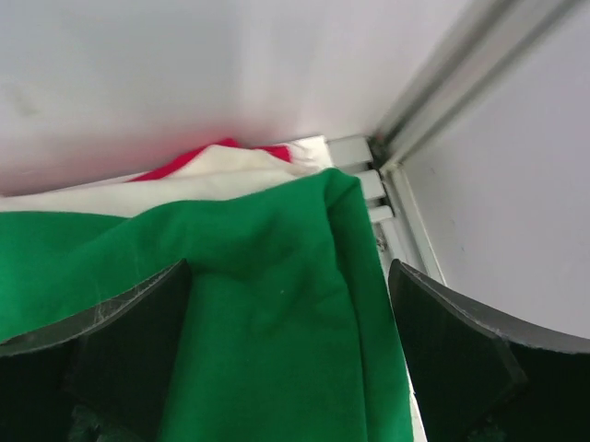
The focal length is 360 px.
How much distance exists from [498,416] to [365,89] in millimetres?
188

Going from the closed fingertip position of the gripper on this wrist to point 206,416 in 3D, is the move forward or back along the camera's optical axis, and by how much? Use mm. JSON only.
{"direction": "back", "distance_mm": 24}

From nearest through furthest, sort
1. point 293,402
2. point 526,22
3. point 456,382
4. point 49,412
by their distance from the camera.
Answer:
point 49,412, point 456,382, point 293,402, point 526,22

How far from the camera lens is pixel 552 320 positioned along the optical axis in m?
0.196

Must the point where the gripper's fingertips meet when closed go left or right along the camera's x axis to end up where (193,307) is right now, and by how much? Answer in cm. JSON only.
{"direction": "left", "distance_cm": 3.7}

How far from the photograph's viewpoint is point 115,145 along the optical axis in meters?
0.198

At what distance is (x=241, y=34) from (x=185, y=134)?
0.261ft

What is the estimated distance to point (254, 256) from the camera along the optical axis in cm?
15.0

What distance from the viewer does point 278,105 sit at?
0.679ft

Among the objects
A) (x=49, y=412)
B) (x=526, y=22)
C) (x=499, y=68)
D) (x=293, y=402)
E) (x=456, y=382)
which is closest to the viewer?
(x=49, y=412)

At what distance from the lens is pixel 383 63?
196 millimetres

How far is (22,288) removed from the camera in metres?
0.143

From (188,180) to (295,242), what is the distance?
72 mm

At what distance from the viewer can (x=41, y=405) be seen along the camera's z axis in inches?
2.46

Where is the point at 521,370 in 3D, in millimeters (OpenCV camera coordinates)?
(41, 27, 64)

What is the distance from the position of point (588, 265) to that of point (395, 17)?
148mm

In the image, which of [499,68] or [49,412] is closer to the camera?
[49,412]

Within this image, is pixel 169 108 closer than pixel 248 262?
No

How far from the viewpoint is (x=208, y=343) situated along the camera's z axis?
5.30 inches

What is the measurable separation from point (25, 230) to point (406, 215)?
0.792 feet

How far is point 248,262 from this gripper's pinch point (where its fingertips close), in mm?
17

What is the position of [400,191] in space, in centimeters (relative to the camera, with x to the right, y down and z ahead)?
(8.5, -2.4, 28.6)

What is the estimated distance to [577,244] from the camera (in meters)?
0.173

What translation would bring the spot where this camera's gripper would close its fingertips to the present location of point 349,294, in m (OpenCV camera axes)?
(0.025, 0.009, 0.001)

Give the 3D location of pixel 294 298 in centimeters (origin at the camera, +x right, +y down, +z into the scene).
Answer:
(0.1, 3.2, 14.8)

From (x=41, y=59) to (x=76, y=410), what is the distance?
4.84 inches

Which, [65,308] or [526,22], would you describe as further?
[526,22]
